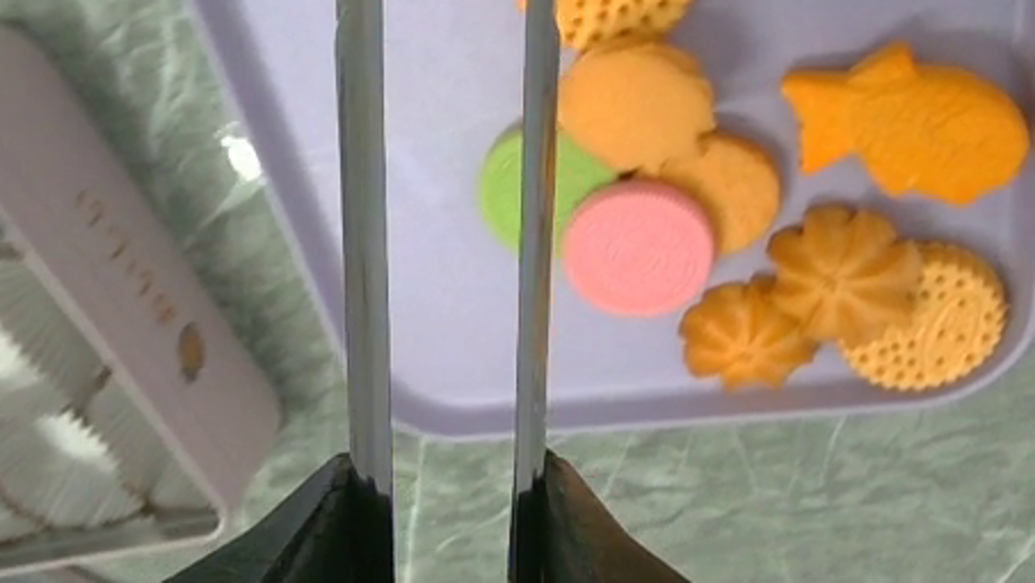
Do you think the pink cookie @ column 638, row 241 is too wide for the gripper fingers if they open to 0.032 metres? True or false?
true
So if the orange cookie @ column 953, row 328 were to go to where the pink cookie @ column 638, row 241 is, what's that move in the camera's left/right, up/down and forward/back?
left by 0.094 metres, up by 0.025 metres and back by 0.002 metres
